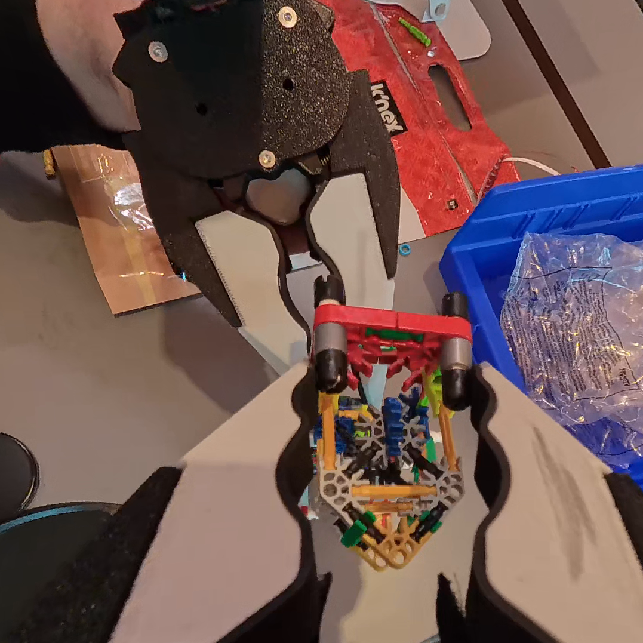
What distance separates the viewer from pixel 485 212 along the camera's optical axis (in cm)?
32.7

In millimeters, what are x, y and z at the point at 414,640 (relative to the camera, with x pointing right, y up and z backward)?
(61, -210, -274)

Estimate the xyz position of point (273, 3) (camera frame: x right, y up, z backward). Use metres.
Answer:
(-0.012, 0.100, -0.189)

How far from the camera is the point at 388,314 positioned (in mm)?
139

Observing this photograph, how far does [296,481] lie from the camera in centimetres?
9.4

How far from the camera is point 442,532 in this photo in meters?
0.307

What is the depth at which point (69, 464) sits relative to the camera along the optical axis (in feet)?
1.041

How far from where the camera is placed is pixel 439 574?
29.3 cm

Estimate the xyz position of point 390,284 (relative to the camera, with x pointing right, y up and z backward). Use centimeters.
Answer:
(3.0, 1.2, -20.1)

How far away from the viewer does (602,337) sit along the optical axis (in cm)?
33.1

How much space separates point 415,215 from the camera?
42.4 centimetres

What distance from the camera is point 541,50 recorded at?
0.536m
